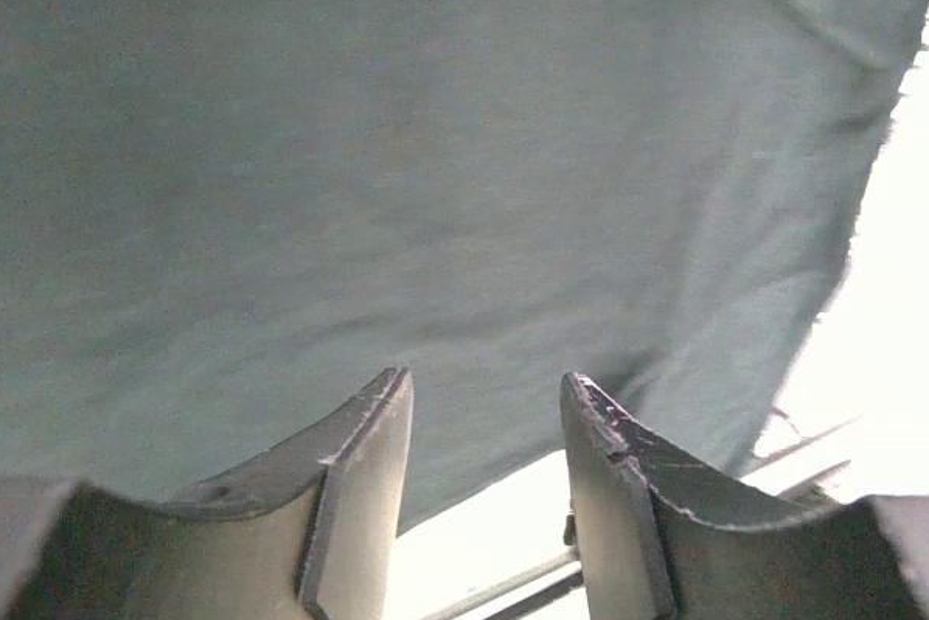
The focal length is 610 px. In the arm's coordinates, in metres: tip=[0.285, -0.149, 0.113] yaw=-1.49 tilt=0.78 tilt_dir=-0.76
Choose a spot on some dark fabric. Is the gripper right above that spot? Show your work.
Dark fabric: at (496, 179)
Where the gripper would land: (326, 274)
Offset right in the picture ~ 0.077 m
Offset up in the picture ~ 0.029 m
Picture right, in the arm's axes = (cos(yaw), sin(yaw)) = (cos(-1.49), sin(-1.49)) = (0.081, -0.997)
Picture up, in the arm's axes = (-sin(yaw), cos(yaw)) = (0.997, 0.081)
Move = offset right * picture right + offset up * picture up = 0.077 * (0.081, -0.997) + 0.029 * (0.997, 0.081) = (0.035, -0.074) m
Target = tip + move = (0.285, -0.149) + (0.035, -0.074) = (0.320, -0.223) m
Length of the move = sqrt(0.035**2 + (-0.074)**2) = 0.082 m
Lined up (within 0.02 m)? 0.082 >= 0.02, so no
